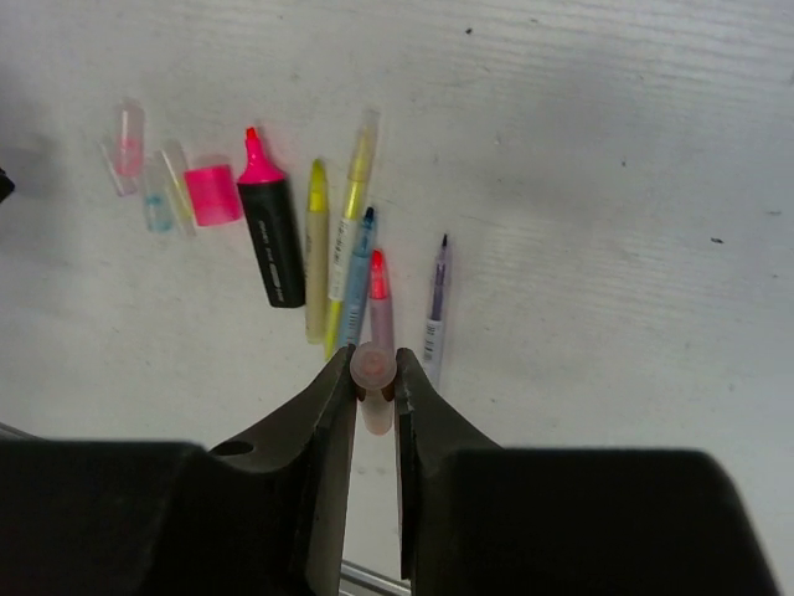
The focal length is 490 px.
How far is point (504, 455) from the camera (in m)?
0.034
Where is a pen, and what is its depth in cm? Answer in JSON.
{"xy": [360, 170], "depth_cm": 23.7}
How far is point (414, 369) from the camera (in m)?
0.124
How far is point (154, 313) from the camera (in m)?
0.337
